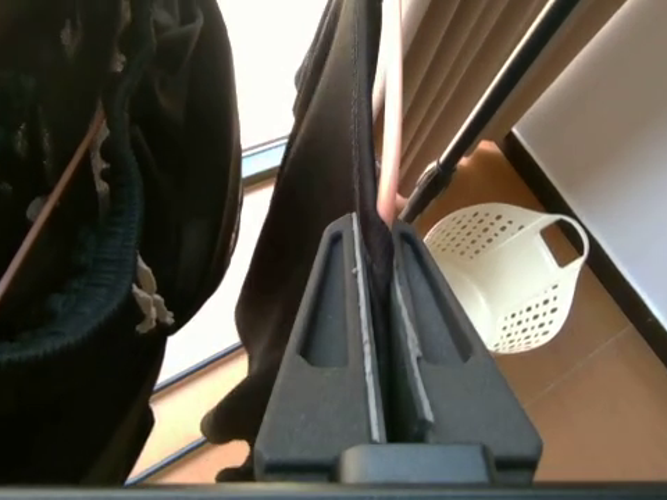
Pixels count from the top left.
Query: I want to know how far the surface at (x=468, y=196) is from the camera.
A: 3.32 metres B: 1.65 metres C: 0.82 metres
Result: B
Query: What depth would a depth sensor at the camera report for the surface at (x=185, y=396)?
A: 1.15 metres B: 0.65 metres
Result: A
Query: The surface at (x=632, y=93) is how far from the camera?
A: 1.28 metres B: 4.73 metres C: 2.46 metres D: 0.67 metres
Result: A
Query: Which of the surface at (x=159, y=475) and the surface at (x=513, y=182) is at the front, depth-wise?
A: the surface at (x=159, y=475) B: the surface at (x=513, y=182)
Result: A
Query: Relative to the camera, is the surface at (x=623, y=125) farther off than the surface at (x=550, y=159)?
A: Yes B: No
Result: B
